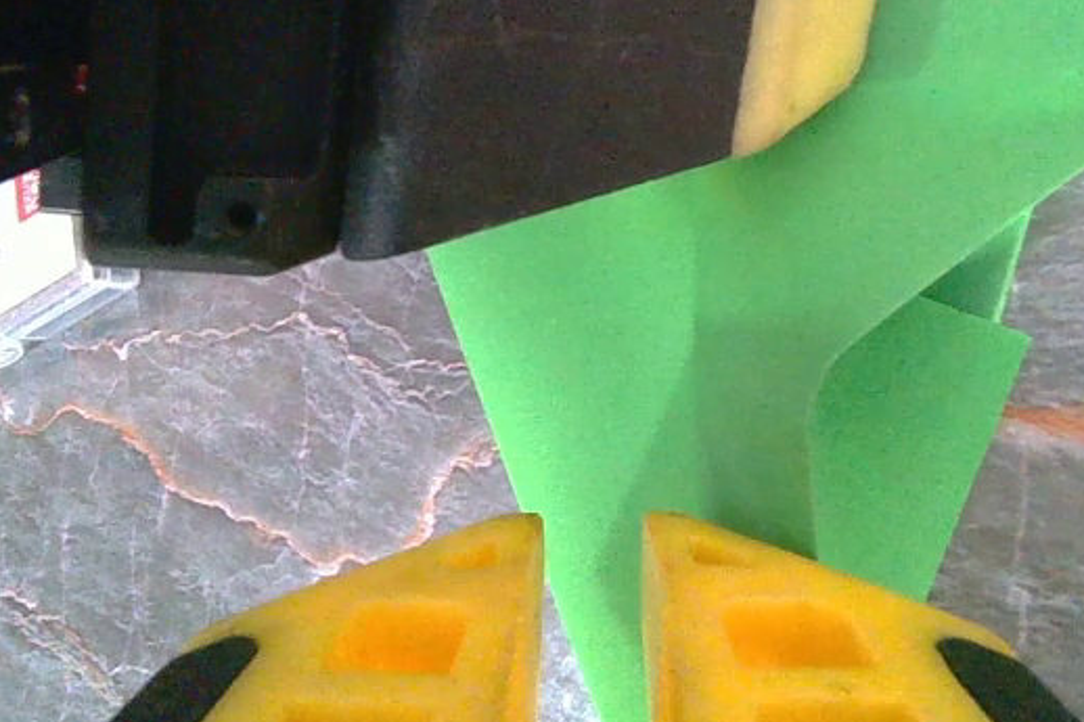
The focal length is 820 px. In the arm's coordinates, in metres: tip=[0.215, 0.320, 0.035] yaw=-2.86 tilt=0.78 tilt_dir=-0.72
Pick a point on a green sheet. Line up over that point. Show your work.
Green sheet: at (712, 344)
Where the gripper would land: (618, 543)
Offset right in the picture ~ 0.013 m
Offset up in the picture ~ 0.023 m
Picture right, in the arm's axes = (cos(yaw), sin(yaw)) = (cos(-2.86), sin(-2.86)) = (-0.961, -0.278)
Picture up, in the arm's axes = (-sin(yaw), cos(yaw)) = (0.278, -0.961)
Move = offset right * picture right + offset up * picture up = 0.013 * (-0.961, -0.278) + 0.023 * (0.278, -0.961) = (-0.006, -0.026) m
Target = tip + move = (0.215, 0.320) + (-0.006, -0.026) = (0.209, 0.294) m
Distance to move = sqrt((-0.006)**2 + (-0.026)**2) = 0.027 m
Already lined up (within 0.02 m)? 0.027 >= 0.02, so no
